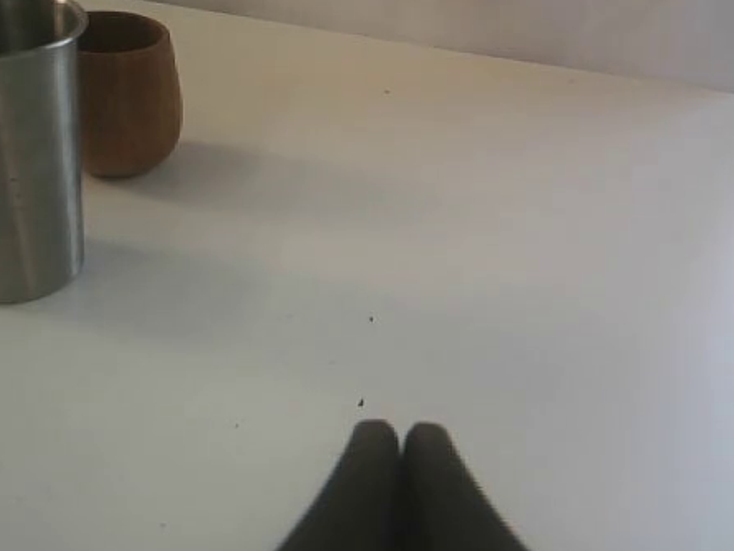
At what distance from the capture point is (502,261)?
0.436 m

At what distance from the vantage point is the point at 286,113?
1.839ft

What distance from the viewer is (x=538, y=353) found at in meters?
0.373

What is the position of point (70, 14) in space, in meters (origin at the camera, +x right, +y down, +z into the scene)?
(-0.121, -0.107, 0.342)

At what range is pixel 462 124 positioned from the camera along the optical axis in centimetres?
57.6

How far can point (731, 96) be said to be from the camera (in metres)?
0.677

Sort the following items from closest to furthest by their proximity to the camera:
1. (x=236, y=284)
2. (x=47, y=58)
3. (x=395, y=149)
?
1. (x=47, y=58)
2. (x=236, y=284)
3. (x=395, y=149)

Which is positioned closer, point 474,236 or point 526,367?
point 526,367

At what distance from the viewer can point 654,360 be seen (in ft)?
1.242

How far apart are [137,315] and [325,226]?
0.120 meters

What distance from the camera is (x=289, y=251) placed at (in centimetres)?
42.2

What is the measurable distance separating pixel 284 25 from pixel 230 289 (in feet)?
1.247

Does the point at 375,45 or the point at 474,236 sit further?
the point at 375,45

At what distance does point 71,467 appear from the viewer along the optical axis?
0.295 m

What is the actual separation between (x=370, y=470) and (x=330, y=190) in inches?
15.29

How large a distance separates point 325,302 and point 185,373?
0.079 m

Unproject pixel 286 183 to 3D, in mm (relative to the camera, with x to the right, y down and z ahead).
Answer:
(-47, -54, 480)

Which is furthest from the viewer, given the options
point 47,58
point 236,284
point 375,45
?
point 375,45

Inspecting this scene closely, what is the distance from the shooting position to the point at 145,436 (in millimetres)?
311

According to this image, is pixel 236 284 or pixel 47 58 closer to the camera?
pixel 47 58

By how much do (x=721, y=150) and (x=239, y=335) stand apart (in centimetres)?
40.0

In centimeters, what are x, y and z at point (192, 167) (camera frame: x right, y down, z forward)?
(-10.3, -6.4, 48.5)

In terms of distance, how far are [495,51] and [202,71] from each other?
253 mm
